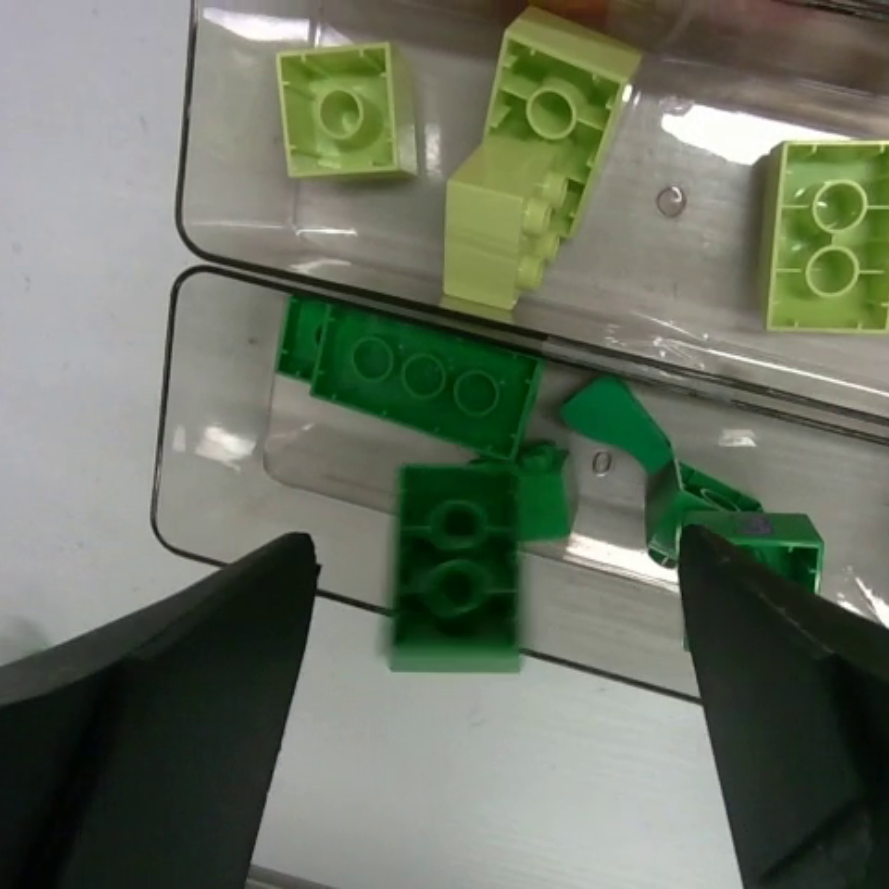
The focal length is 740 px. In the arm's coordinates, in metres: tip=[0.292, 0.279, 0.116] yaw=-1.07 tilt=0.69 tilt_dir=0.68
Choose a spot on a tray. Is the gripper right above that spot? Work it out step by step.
Tray: at (262, 462)
Spot straight below the gripper: (519, 505)
Gap right in the image ≈ -0.099 m
Gap up in the image ≈ -0.004 m
Image right, in the arm's axes = (cos(yaw), sin(yaw)) = (cos(-1.07), sin(-1.07)) = (0.480, -0.877)
Image up, in the arm's axes = (-sin(yaw), cos(yaw)) = (0.877, 0.480)
Move = gap right × image right + gap up × image up = -0.099 × (0.480, -0.877) + (-0.004) × (0.877, 0.480) = (-0.051, 0.085) m
Target = tip + move = (0.292, 0.279) + (-0.051, 0.085) = (0.241, 0.364) m
Length of the move = √((-0.051)² + 0.085²) = 0.099 m
Lined up (within 0.02 m)? 0.099 ≥ 0.02, so no
